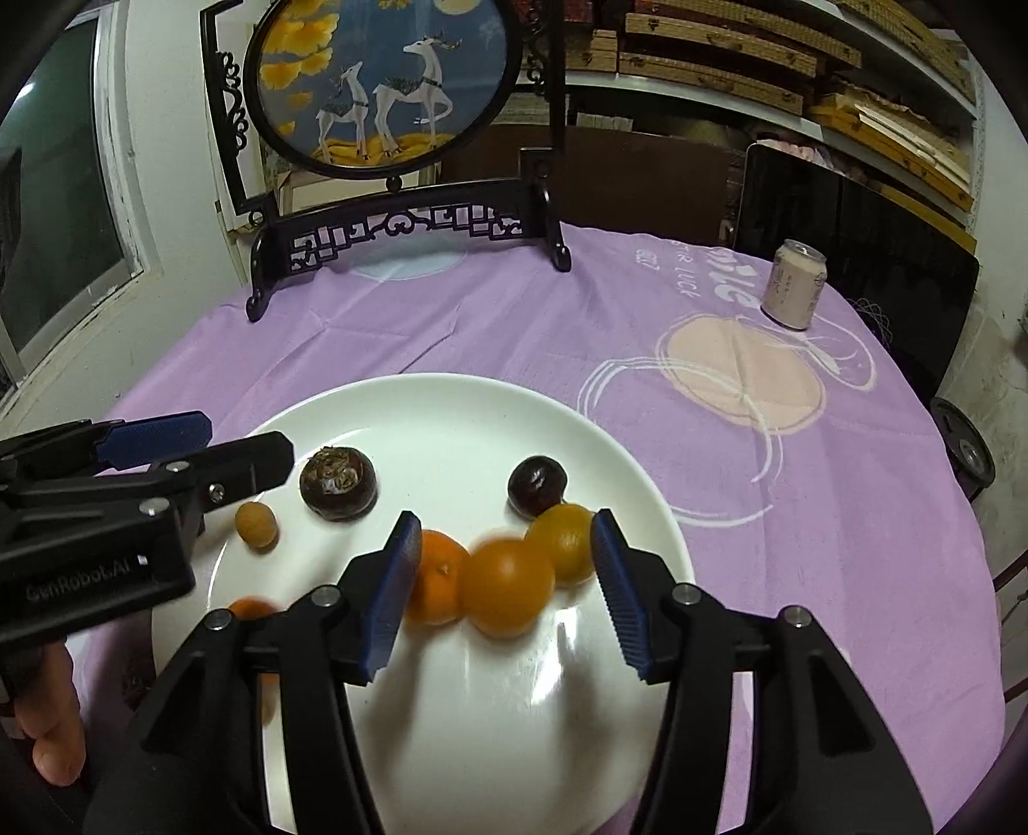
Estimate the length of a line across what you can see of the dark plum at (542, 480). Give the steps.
Actual size: about 3.0 cm
Edges: (508, 501), (563, 469)
Size in the image = sqrt((563 - 508)^2 + (501 - 469)^2) = 64 px
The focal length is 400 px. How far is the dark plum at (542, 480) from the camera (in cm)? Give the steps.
Depth = focal length * actual size / size in the image = 400 * 3.0 / 64 = 18.8 cm
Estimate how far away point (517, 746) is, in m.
0.117
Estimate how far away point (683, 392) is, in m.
0.273
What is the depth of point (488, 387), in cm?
22.4
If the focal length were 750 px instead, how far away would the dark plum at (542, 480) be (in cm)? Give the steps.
Depth = focal length * actual size / size in the image = 750 * 3.0 / 64 = 35.2 cm
